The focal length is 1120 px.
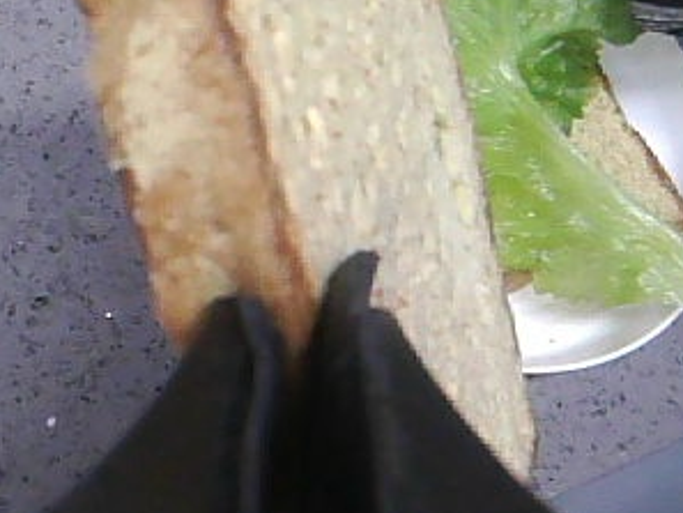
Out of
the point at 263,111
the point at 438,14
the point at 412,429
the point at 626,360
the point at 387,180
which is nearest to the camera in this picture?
the point at 412,429

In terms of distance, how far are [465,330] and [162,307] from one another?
2.36 inches

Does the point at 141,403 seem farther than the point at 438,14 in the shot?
Yes

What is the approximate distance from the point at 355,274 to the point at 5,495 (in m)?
0.185

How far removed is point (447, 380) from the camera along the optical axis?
15.9cm

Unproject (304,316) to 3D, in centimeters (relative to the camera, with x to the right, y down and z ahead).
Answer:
(-0.4, 0.6, 12.0)

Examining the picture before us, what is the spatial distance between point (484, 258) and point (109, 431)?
151 mm

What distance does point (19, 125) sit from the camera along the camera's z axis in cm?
32.1

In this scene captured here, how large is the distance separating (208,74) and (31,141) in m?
0.218

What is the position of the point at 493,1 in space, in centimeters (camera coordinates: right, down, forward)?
(4.7, -7.8, 34.1)

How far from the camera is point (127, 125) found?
120mm

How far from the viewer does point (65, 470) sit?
28.9 centimetres

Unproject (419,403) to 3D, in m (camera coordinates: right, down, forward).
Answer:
(0.007, 0.013, 0.099)

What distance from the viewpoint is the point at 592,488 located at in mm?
345

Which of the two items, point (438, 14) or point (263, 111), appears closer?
point (263, 111)

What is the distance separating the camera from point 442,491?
0.279 ft

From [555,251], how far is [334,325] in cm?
21.4

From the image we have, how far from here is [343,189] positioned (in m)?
0.132

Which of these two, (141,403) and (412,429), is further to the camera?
(141,403)

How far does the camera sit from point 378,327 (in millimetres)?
112

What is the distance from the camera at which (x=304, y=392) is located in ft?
0.397

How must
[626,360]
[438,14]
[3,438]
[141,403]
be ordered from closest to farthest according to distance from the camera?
[438,14] < [3,438] < [141,403] < [626,360]

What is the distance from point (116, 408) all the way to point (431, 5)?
0.534 feet
